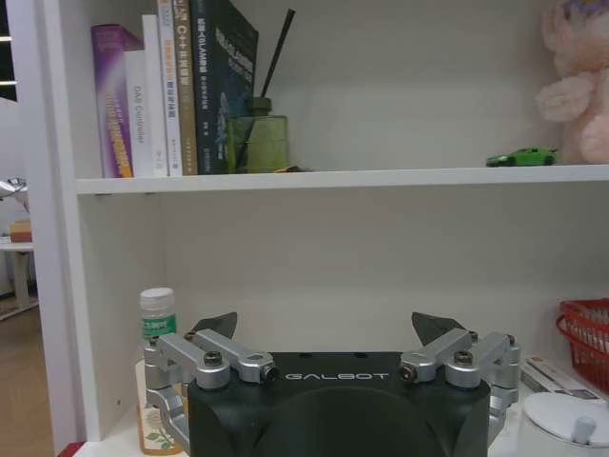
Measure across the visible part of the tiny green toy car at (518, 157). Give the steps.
Physical size ≈ 7.9 cm
Opposite edges: (488, 158), (555, 156)
Size in the image = √((555 − 488)² + (158 − 156)²) = 67 px
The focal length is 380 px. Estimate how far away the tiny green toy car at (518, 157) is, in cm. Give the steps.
Distance = focal length × physical size / size in the image = 380 × 7.9 / 67 = 44.8 cm
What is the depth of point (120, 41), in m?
0.492
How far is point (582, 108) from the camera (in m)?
0.523
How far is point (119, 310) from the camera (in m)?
0.548
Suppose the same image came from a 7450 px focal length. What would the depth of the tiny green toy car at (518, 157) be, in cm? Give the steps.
Distance = focal length × physical size / size in the image = 7450 × 7.9 / 67 = 878.4 cm
